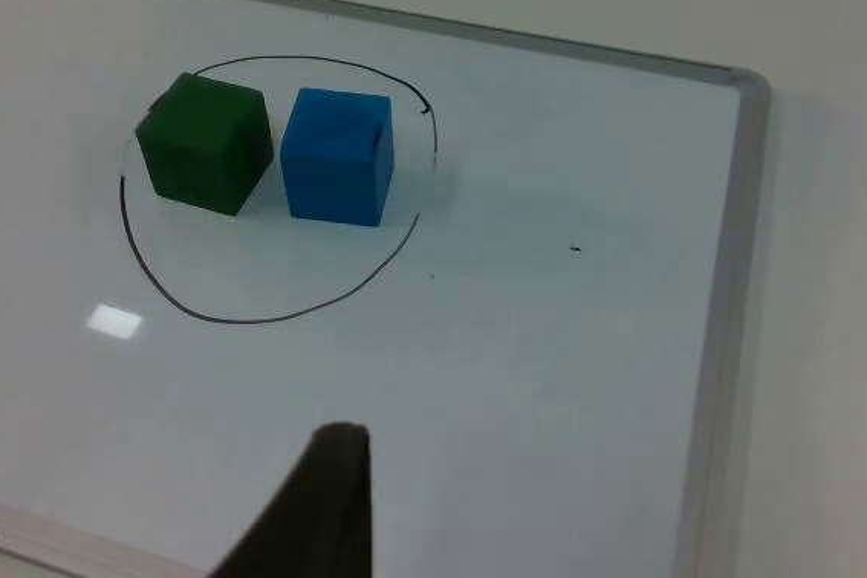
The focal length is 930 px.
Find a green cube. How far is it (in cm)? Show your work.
Pixel: (204, 135)
Edge pixels: (189, 202), (221, 81)
Apparent size = sqrt((221 - 189)^2 + (202 - 81)^2) = 125 px
Real size ≈ 6.6 cm
Distance from the camera = focal length * real size / apparent size = 930 * 6.6 / 125 = 49.1 cm
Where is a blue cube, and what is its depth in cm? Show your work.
Pixel: (337, 146)
Edge pixels: (329, 221), (344, 92)
Apparent size = sqrt((344 - 329)^2 + (221 - 92)^2) = 130 px
Real size ≈ 6.8 cm
Distance from the camera = focal length * real size / apparent size = 930 * 6.8 / 130 = 48.6 cm
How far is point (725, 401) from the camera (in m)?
0.42
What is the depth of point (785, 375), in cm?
43.2
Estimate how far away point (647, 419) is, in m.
0.41
